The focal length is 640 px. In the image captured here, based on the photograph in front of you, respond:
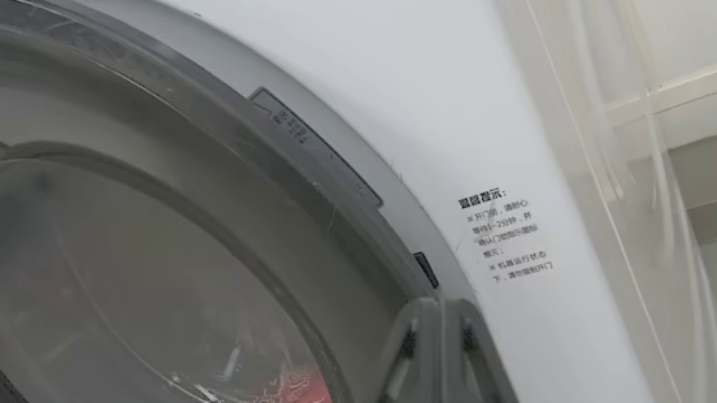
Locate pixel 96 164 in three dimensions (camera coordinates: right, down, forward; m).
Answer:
(-0.131, -0.018, 0.334)

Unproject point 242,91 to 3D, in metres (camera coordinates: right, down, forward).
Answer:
(-0.049, -0.046, 0.282)

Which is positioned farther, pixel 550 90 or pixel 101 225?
pixel 101 225

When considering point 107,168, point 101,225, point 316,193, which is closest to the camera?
point 316,193

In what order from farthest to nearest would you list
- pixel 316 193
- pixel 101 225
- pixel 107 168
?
pixel 101 225 > pixel 107 168 > pixel 316 193

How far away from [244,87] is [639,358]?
224 mm

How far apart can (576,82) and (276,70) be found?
0.511 feet

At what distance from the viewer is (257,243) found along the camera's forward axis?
294 mm

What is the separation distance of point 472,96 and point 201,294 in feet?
1.041

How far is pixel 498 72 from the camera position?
0.260 metres

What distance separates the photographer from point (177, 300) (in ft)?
1.698

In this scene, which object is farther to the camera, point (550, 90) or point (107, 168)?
point (107, 168)

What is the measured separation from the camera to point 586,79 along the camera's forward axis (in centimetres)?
36.4

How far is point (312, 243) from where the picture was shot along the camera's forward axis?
272 mm

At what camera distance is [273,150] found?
25.6 centimetres

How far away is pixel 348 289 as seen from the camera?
277 millimetres

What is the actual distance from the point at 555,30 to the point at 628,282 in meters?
0.133

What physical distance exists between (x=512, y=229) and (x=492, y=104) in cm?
5.9

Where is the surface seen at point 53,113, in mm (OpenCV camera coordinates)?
(-142, -40, 314)

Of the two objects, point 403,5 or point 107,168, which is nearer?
point 403,5

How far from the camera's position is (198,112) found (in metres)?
0.258

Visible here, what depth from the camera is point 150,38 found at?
0.885ft

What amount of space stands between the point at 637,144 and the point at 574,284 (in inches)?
8.99
